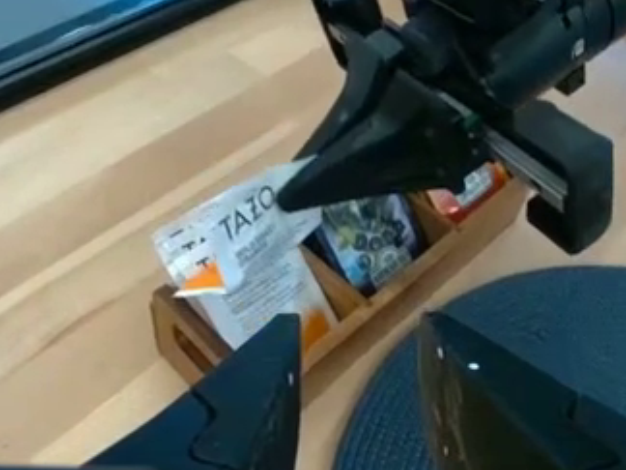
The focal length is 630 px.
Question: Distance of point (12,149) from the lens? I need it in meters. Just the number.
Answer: 0.428

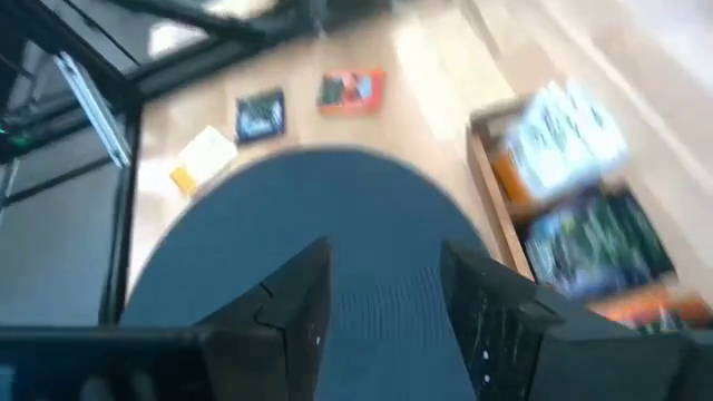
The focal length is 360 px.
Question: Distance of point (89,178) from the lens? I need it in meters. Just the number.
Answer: 0.507

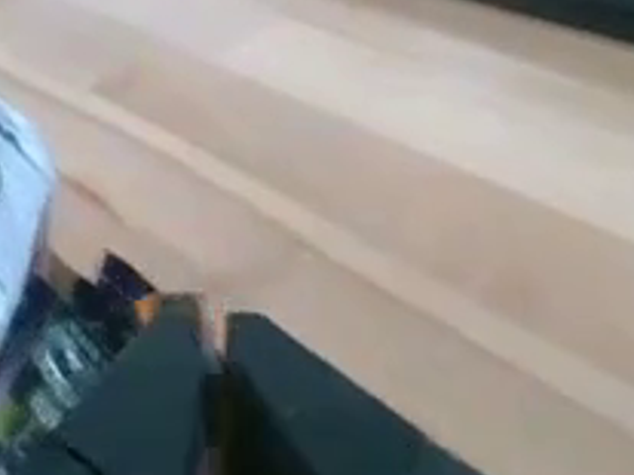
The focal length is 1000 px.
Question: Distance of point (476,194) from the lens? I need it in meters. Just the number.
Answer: 0.333

